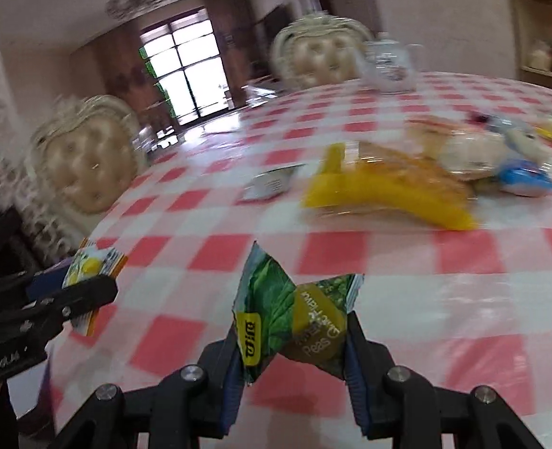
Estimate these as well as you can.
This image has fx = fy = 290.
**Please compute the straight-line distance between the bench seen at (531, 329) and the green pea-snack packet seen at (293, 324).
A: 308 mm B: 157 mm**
B

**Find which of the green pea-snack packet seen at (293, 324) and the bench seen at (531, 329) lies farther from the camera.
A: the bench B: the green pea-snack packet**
A

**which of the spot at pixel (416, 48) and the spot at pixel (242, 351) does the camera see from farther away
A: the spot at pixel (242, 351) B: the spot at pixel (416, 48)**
B

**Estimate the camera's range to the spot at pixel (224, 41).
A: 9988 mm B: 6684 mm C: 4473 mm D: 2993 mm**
C

